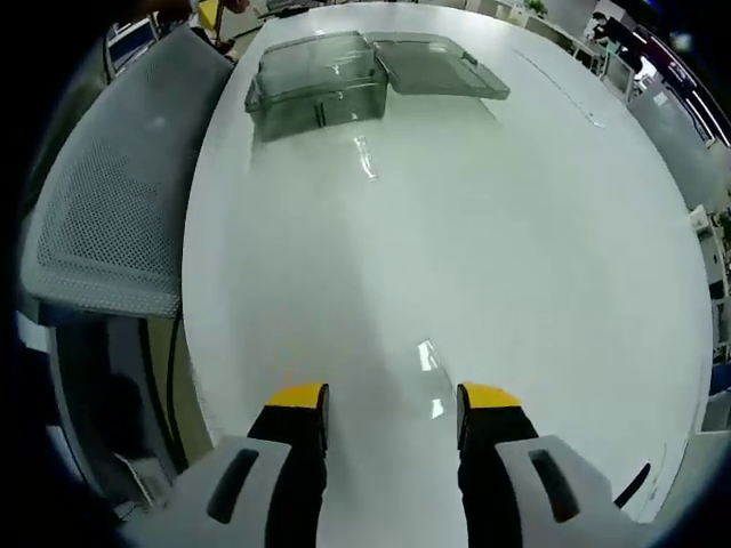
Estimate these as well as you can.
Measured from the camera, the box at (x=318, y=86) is 0.130 meters away.
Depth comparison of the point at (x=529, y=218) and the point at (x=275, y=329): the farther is the point at (x=529, y=218).
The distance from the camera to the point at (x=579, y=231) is 0.164 meters.
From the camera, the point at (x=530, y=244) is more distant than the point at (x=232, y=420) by 0.041 meters.
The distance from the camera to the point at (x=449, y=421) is 0.123 meters.
